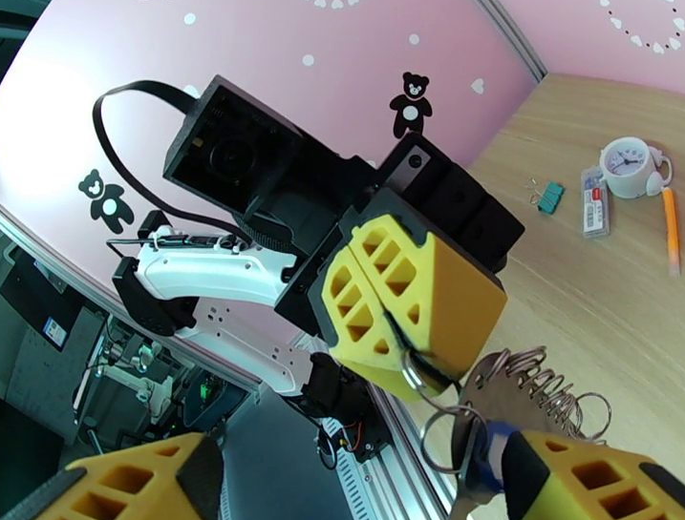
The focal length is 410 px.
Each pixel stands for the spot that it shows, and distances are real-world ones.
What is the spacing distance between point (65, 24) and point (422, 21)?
76.5cm

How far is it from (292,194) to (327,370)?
457 mm

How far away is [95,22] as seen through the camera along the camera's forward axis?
56.0 centimetres

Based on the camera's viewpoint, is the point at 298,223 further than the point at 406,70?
No

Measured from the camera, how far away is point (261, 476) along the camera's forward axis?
0.717 metres

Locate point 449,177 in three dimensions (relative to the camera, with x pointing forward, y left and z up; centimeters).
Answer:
(16.3, -4.5, 3.4)

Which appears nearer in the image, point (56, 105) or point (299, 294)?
point (299, 294)

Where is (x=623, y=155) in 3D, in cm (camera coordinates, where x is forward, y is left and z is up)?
(45.6, -40.5, 15.3)

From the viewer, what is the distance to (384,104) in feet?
2.568

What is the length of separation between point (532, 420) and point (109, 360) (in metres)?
1.094

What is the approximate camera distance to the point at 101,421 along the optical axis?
2.935 metres

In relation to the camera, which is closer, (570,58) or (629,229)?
(629,229)

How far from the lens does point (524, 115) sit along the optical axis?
74.5 cm

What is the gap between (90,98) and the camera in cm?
62.2

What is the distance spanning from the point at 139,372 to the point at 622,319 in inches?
57.60

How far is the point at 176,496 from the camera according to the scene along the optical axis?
0.066 meters

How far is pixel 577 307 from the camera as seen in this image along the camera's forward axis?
0.443m

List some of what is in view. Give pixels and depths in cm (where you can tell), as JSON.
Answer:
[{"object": "blue-tagged key", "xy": [478, 461], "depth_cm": 8.8}, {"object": "orange pen", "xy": [672, 231], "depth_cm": 36.2}, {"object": "white round disc", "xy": [631, 164], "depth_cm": 44.1}, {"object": "red-and-white tag", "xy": [592, 212], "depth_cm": 47.7}, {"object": "thin metal ring", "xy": [410, 376]}, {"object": "teal clip", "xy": [547, 197], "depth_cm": 56.9}]
